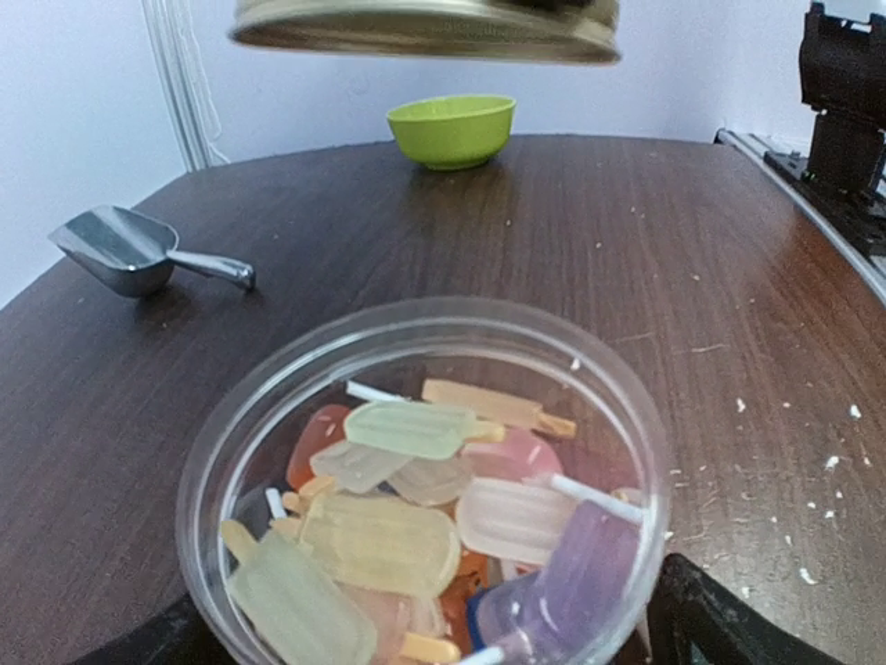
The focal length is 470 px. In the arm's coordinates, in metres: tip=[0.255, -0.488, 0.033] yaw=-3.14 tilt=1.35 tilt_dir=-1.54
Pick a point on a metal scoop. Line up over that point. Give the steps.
Metal scoop: pixel (128, 248)
Going straight down, the gripper lands at: (460, 589)
Error right in the image ≈ -0.226 m
Error up in the image ≈ 0.202 m
Image right, in the arm's axes = (cos(yaw), sin(yaw)) = (cos(-3.14), sin(-3.14)) = (-1.000, -0.002)
Image up, in the arm's axes = (-sin(yaw), cos(yaw)) = (0.002, -1.000)
Move = error right × image right + error up × image up = -0.226 × (-1.000, -0.002) + 0.202 × (0.002, -1.000) = (0.226, -0.202) m
Target = tip + move = (0.255, -0.488) + (0.226, -0.202) = (0.481, -0.690) m
Distance to move = √(0.226² + (-0.202)²) = 0.303 m
Lined up to begin with (within 0.02 m)? 0.303 ≥ 0.02, so no
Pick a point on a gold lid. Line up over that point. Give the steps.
Gold lid: pixel (468, 28)
Going straight down, the gripper lands at: (460, 589)
Error right in the image ≈ 0.013 m
Error up in the image ≈ 0.029 m
Image right, in the arm's axes = (cos(yaw), sin(yaw)) = (cos(-3.14), sin(-3.14)) = (-1.000, -0.002)
Image up, in the arm's axes = (-sin(yaw), cos(yaw)) = (0.002, -1.000)
Move = error right × image right + error up × image up = 0.013 × (-1.000, -0.002) + 0.029 × (0.002, -1.000) = (-0.013, -0.029) m
Target = tip + move = (0.255, -0.488) + (-0.013, -0.029) = (0.242, -0.517) m
Distance to move = √((-0.013)² + (-0.029)²) = 0.032 m
Lined up to begin with (within 0.02 m)? 0.032 ≥ 0.02, so no
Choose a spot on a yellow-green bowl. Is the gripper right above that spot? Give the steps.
Yellow-green bowl: pixel (445, 132)
Going straight down, the gripper lands at: (460, 589)
Error right in the image ≈ -0.009 m
Error up in the image ≈ 0.322 m
Image right, in the arm's axes = (cos(yaw), sin(yaw)) = (cos(-3.14), sin(-3.14)) = (-1.000, -0.002)
Image up, in the arm's axes = (-sin(yaw), cos(yaw)) = (0.002, -1.000)
Move = error right × image right + error up × image up = -0.009 × (-1.000, -0.002) + 0.322 × (0.002, -1.000) = (0.010, -0.322) m
Target = tip + move = (0.255, -0.488) + (0.010, -0.322) = (0.265, -0.810) m
Distance to move = √(0.010² + (-0.322)²) = 0.322 m
Lined up (within 0.02 m)? 0.322 ≥ 0.02, so no
